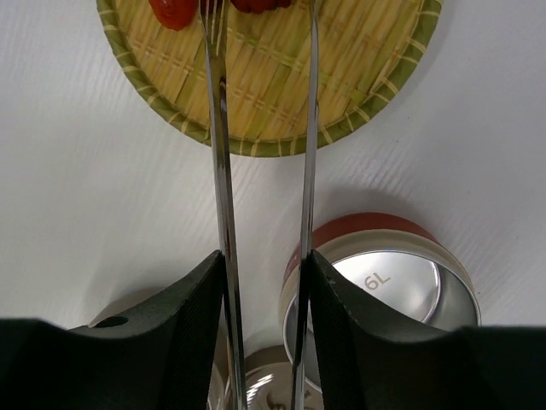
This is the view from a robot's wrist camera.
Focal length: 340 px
From the spot at x=188, y=309, how far is the round woven plate at x=265, y=85? Use centimetres. Format: JSON -> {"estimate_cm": 14.5}
From the spot at x=210, y=186, how far is the spot at x=395, y=78? Use centimetres. Format: JSON -> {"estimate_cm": 13.0}
From the spot at x=119, y=302, how far is the spot at x=519, y=299? Use centimetres. Format: JSON -> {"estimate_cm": 29.6}
From the spot at x=420, y=308, how far is the spot at x=30, y=15? Use centimetres. Format: JSON -> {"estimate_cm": 31.2}
Would you say the spot at x=420, y=308 or the round woven plate at x=265, y=85 is farther from the camera? Format: JSON -> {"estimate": "spot at x=420, y=308"}
Let me know the depth of the spot at x=210, y=186. Use centimetres. Format: JSON -> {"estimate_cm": 22.5}
what depth is the spot at x=395, y=78 at
Use centimetres. Format: JSON -> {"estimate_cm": 17.5}
